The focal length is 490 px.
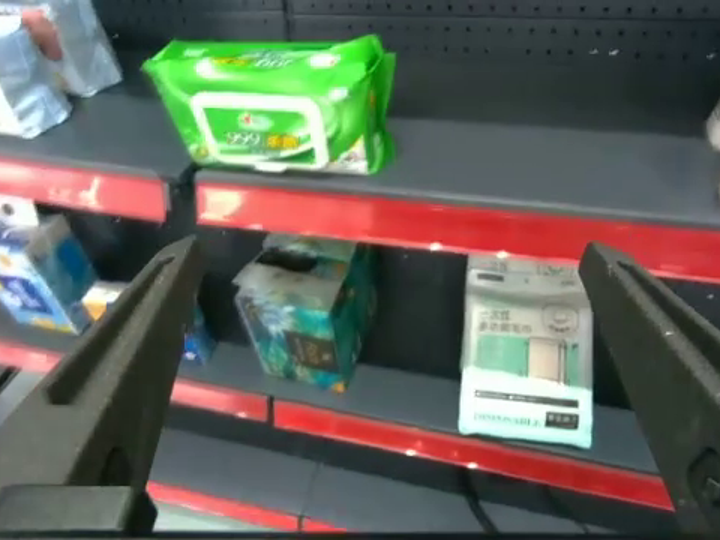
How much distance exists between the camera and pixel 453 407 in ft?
2.25

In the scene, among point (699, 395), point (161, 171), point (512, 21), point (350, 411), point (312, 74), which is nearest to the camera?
point (699, 395)

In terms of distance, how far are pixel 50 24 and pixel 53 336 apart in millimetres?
489

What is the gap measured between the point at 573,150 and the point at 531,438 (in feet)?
1.23

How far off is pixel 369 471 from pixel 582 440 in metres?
0.46

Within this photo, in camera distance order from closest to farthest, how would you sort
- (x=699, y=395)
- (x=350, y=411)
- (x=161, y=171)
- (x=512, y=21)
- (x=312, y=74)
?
(x=699, y=395) < (x=312, y=74) < (x=161, y=171) < (x=512, y=21) < (x=350, y=411)

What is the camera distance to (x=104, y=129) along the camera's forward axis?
0.52 m

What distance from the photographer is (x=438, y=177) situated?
1.410 feet

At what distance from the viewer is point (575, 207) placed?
389 mm

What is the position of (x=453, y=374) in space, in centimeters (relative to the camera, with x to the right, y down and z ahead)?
(14.1, 15.5, 73.1)

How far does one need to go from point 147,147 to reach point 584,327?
0.57 meters

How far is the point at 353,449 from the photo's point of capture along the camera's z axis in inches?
39.19

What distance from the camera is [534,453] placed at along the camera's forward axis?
63.6 centimetres

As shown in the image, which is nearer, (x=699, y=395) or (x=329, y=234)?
(x=699, y=395)

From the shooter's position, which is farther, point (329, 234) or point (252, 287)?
point (252, 287)

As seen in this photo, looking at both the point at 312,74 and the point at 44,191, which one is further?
the point at 44,191

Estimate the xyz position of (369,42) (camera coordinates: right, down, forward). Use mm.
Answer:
(9, -179, 393)

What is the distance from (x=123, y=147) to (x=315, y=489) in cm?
72.2

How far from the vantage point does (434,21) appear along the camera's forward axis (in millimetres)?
583

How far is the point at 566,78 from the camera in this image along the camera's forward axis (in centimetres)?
55.0

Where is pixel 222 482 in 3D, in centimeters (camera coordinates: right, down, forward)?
(-26.4, 41.2, 95.2)

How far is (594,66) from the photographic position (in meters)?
0.56

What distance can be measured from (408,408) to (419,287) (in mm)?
229
